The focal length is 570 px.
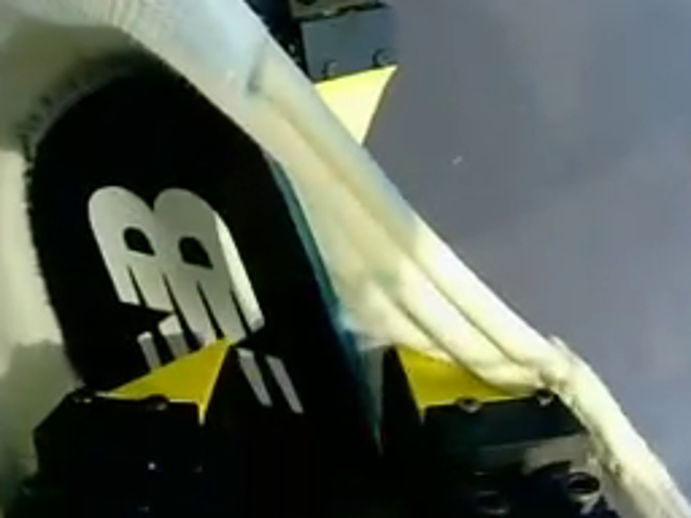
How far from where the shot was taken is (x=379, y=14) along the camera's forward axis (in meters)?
0.107

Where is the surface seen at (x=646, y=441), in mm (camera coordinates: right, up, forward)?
(118, -79, 199)

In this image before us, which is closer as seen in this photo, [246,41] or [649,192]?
[246,41]

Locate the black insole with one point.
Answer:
[184, 273]

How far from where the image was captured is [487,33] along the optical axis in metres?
0.175

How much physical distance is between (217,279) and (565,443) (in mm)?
69

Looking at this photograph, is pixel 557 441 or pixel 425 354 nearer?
pixel 557 441

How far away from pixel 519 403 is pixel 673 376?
0.159 meters

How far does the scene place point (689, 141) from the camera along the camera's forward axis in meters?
0.201

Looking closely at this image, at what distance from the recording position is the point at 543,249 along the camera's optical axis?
7.17 inches

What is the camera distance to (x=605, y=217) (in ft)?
0.620

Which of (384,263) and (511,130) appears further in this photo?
(511,130)

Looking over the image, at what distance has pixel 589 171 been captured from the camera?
0.612 feet

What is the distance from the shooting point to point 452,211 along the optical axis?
173mm

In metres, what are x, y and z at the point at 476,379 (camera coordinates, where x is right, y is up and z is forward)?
(0.021, -0.020, 0.092)

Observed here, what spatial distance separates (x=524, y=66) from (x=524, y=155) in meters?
0.031

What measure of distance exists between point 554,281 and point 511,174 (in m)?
0.040

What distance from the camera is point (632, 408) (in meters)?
0.196
